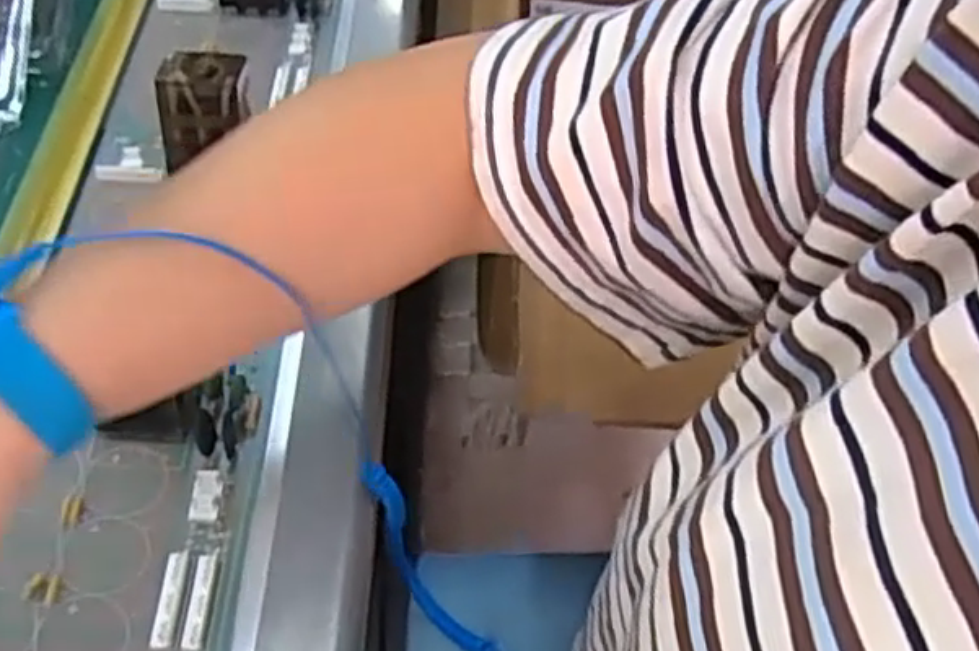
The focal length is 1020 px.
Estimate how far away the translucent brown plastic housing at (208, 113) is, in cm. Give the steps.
Opposite edges: (177, 52), (176, 171)
Real size ≈ 6.3 cm
Apparent size = √((177 − 176)² + (171 − 52)²) = 119 px
Distance = focal length × real size ÷ apparent size = 1020 × 6.3 ÷ 119 = 54.0 cm
